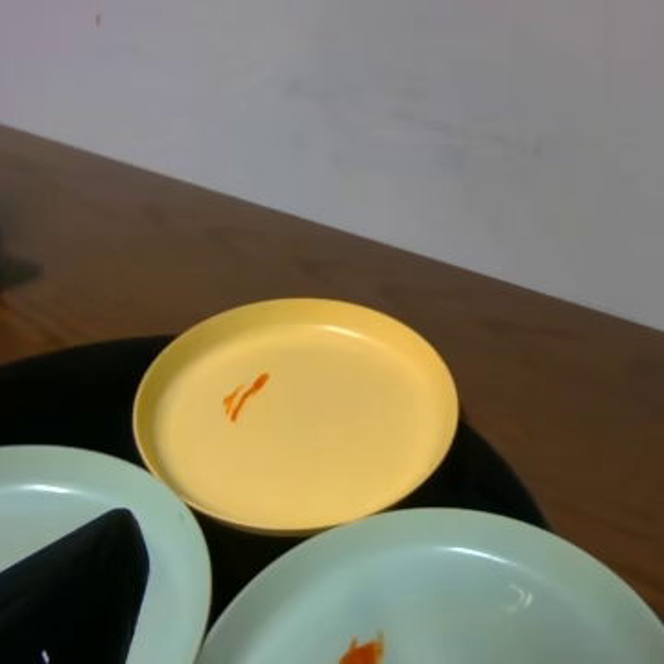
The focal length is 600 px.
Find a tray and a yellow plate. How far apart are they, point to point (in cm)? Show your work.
Tray: at (52, 399), depth: about 35.0 cm
Yellow plate: at (294, 454), depth: about 33.3 cm
Gap in the image plane: about 14.9 cm
Depth gap = 35.0 - 33.3 = 1.7 cm
Distance = sqrt(gap in the image plane^2 + depth gap^2) = sqrt(14.9^2 + 1.7^2) = 15.0 cm
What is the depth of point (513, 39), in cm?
52.0
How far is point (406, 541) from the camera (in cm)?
28.1
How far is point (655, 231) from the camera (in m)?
0.54
